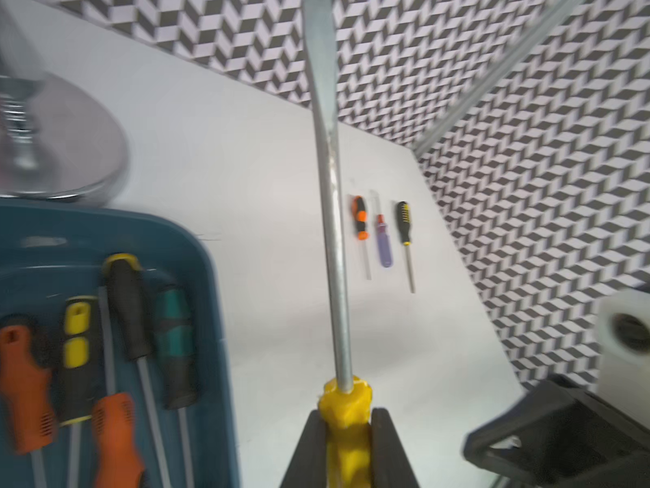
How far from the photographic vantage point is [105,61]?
0.372 meters

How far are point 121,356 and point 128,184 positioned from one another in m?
0.173

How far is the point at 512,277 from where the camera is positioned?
66.3 centimetres

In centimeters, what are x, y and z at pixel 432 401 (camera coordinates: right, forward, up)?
(17.1, 41.3, -23.4)

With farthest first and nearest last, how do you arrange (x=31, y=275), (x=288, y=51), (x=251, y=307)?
(x=288, y=51)
(x=251, y=307)
(x=31, y=275)

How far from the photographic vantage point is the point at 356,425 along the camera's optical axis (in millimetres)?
80

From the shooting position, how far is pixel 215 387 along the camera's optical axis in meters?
0.210

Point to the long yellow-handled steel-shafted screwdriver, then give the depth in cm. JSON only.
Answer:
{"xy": [334, 253], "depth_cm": 7.7}

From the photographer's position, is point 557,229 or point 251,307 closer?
point 251,307

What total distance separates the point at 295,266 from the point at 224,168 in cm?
16.4

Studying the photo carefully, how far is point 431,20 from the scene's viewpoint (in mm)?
560

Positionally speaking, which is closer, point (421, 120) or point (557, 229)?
point (557, 229)

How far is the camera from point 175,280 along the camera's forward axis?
0.269 meters

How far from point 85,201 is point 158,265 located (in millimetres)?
85

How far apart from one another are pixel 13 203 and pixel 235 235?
190 mm

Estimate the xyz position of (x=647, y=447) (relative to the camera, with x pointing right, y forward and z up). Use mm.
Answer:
(163, 124, -96)

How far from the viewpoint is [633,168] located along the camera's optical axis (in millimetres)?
511

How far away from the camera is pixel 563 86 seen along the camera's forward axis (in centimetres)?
59.8
